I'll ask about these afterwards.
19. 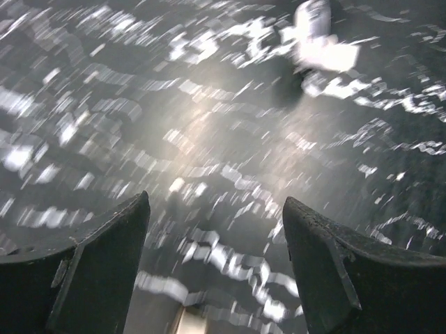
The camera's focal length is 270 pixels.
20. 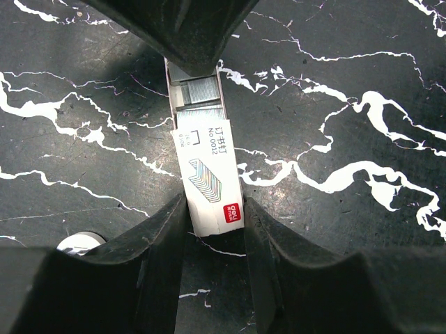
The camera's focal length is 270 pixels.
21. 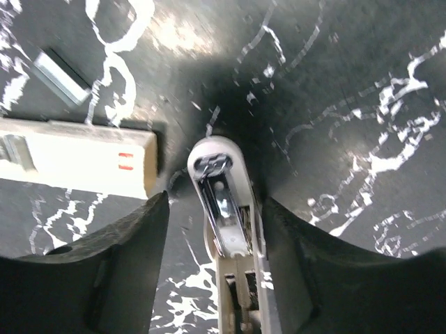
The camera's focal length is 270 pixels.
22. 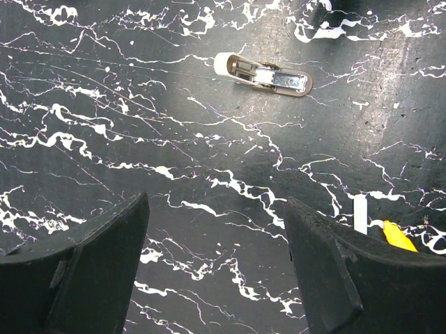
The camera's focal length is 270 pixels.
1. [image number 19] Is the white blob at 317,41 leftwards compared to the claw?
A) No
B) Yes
A)
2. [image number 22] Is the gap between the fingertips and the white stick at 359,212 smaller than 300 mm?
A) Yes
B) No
A)
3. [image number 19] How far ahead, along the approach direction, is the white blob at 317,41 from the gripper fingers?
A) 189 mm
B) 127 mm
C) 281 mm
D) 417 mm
A)
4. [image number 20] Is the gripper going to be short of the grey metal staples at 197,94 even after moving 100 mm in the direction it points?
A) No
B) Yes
A)
